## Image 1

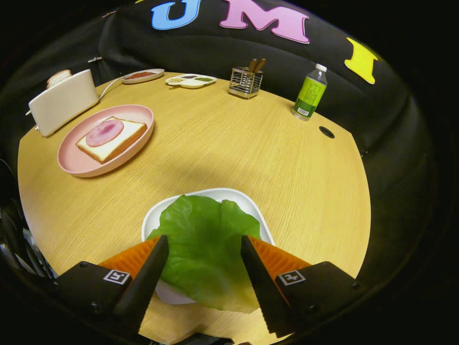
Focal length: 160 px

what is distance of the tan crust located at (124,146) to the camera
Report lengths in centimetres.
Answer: approx. 19.2cm
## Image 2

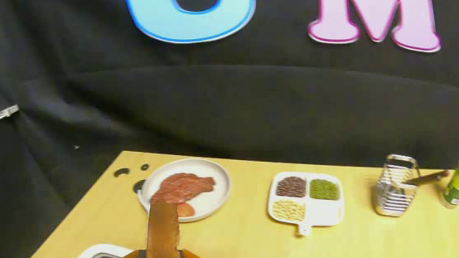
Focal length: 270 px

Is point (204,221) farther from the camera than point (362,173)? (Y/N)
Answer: N
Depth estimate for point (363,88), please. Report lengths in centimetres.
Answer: approx. 58.0cm
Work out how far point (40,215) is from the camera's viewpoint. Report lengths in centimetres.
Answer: approx. 72.0cm
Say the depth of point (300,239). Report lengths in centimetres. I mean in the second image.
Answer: approx. 44.6cm
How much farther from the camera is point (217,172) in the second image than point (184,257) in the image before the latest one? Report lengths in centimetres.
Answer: 50.5cm
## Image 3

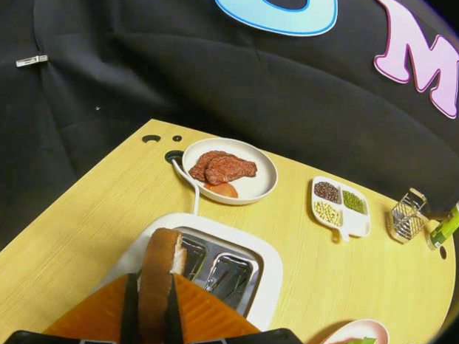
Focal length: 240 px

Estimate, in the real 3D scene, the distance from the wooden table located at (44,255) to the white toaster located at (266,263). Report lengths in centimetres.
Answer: approx. 31.7cm
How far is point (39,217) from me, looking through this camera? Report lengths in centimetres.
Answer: approx. 31.3cm
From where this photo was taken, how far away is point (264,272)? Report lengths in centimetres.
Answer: approx. 16.8cm
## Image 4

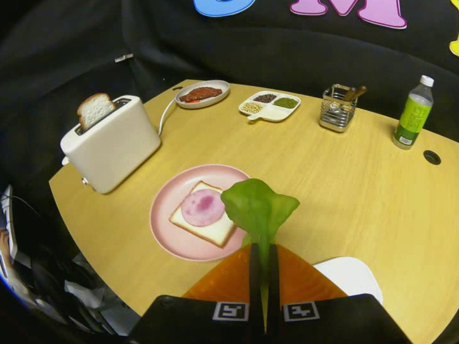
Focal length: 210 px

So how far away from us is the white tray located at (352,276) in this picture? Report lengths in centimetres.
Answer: approx. 20.9cm
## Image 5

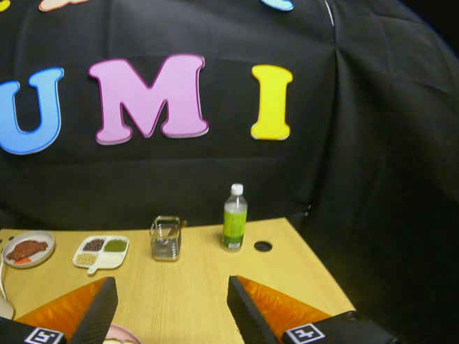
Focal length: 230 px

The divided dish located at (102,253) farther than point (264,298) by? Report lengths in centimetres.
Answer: approx. 40.5cm
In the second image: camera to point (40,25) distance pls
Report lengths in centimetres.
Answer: approx. 58.8cm
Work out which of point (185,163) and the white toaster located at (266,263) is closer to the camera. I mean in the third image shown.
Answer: the white toaster located at (266,263)
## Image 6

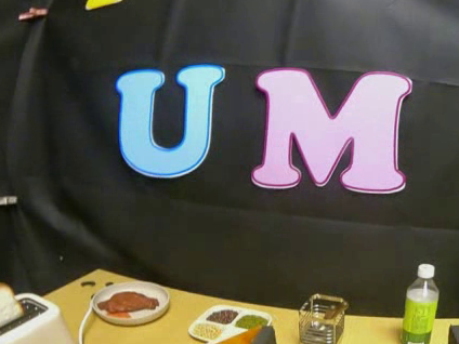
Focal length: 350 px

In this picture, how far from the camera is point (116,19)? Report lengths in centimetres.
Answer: approx. 97.5cm
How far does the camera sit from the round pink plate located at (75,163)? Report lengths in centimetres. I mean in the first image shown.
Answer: approx. 16.5cm
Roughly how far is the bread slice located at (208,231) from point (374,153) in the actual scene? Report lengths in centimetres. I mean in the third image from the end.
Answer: approx. 37.6cm
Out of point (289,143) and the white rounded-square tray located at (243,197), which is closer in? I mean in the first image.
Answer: the white rounded-square tray located at (243,197)
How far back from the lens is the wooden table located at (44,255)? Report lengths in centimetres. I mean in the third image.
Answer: approx. 26.1cm
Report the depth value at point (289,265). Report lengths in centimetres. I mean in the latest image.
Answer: approx. 81.2cm
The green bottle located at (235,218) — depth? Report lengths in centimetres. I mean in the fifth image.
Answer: approx. 54.9cm
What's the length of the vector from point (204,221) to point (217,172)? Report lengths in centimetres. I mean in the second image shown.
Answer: approx. 15.4cm
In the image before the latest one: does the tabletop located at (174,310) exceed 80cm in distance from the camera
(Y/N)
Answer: N
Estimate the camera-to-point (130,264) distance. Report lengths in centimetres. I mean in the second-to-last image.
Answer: approx. 50.1cm
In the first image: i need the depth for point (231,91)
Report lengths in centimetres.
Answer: approx. 40.0cm
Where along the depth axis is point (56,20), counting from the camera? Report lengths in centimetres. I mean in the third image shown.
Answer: approx. 43.4cm
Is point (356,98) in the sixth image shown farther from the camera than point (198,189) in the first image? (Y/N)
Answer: Y
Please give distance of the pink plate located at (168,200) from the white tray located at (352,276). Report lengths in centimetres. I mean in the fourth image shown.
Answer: approx. 32.7cm
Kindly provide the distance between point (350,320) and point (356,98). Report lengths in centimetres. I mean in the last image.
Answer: approx. 56.0cm
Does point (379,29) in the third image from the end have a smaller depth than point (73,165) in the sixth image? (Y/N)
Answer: Y
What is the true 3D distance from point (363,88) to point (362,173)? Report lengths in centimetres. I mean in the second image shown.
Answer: approx. 22.6cm
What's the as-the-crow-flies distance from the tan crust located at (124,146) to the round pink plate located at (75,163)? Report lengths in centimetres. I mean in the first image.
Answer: approx. 10.5cm
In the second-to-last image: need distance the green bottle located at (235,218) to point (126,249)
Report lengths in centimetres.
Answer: approx. 31.4cm
